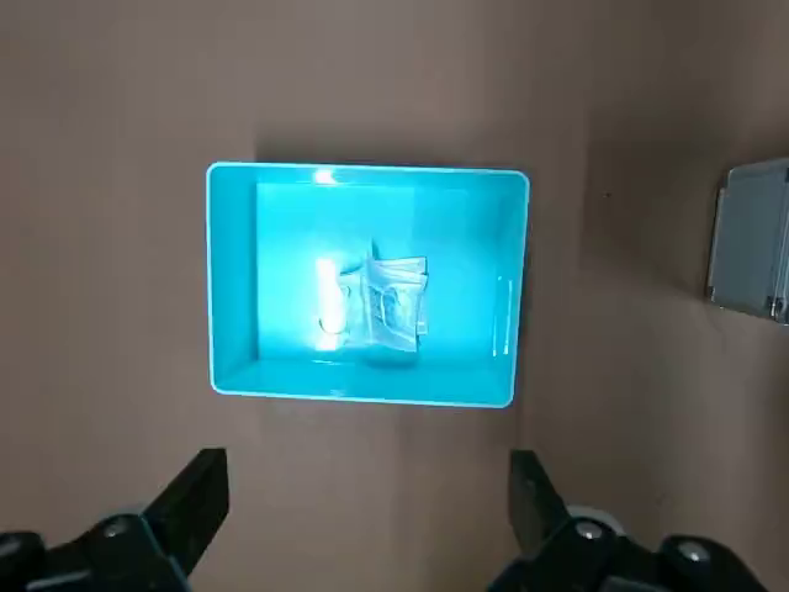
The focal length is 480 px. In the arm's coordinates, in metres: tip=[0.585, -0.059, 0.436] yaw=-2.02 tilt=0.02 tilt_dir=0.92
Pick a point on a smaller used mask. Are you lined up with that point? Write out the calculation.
Smaller used mask: at (392, 304)
Where the gripper would land: (404, 301)
Error right in the image: about -0.013 m
Error up in the image: about -0.003 m
Image right, in the arm's axes = (cos(yaw), sin(yaw)) = (cos(-2.02), sin(-2.02)) = (-0.434, -0.901)
Image up, in the arm's axes = (-sin(yaw), cos(yaw)) = (0.901, -0.434)
Move = error right * image right + error up * image up = -0.013 * (-0.434, -0.901) + (-0.003) * (0.901, -0.434) = (0.003, 0.013) m
Goal = tip + move = (0.585, -0.059) + (0.003, 0.013) = (0.588, -0.046) m
Distance to move = sqrt(0.003^2 + 0.013^2) = 0.013 m
Lined up (within 0.02 m)? 0.013 < 0.02, so yes
